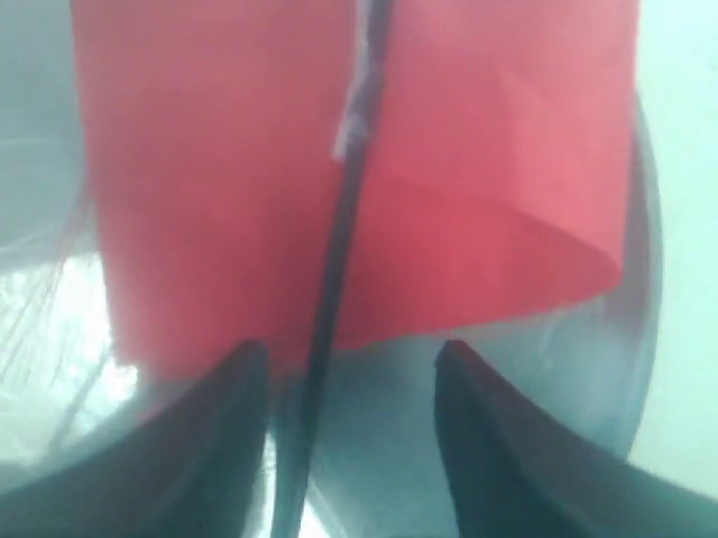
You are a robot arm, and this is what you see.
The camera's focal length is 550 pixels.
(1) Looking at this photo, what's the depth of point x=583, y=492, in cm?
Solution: 6.1 cm.
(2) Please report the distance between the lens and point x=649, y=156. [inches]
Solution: 7.9 in.
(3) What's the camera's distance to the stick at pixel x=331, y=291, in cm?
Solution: 16.4 cm.
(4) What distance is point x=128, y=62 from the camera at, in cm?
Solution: 15.5 cm.
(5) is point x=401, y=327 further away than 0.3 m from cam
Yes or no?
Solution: No.
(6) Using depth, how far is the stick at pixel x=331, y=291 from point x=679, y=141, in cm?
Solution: 14.2 cm.
